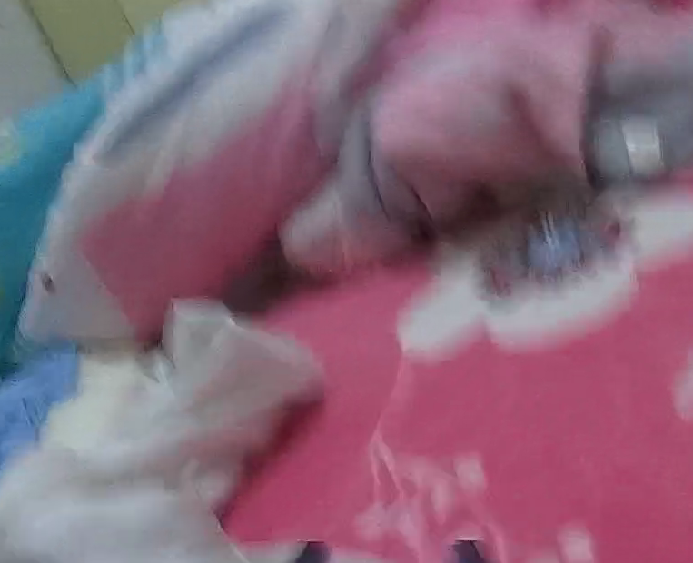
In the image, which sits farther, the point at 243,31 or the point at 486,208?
the point at 243,31

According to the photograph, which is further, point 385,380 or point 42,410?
point 42,410

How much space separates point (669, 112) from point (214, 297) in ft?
1.572

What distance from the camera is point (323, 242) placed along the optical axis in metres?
0.625

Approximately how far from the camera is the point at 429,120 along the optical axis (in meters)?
0.490

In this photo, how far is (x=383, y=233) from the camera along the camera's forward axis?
1.924 feet

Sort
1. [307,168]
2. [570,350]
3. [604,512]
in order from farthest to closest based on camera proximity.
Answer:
[307,168]
[570,350]
[604,512]

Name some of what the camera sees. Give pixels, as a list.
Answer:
- garment [143,489]

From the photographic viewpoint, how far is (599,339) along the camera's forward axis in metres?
0.334

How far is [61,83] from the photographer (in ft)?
7.147

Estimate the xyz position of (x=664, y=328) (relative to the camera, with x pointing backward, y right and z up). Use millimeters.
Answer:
(-308, 156, -19)

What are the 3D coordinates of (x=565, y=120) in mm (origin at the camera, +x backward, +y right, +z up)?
(-476, 159, 124)

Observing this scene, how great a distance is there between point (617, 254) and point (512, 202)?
0.138m

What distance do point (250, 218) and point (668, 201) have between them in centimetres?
38.3

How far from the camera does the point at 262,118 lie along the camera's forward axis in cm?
62.2

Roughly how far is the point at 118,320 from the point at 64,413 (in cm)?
11.6

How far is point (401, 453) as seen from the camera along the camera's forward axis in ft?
1.093

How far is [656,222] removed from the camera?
426 mm
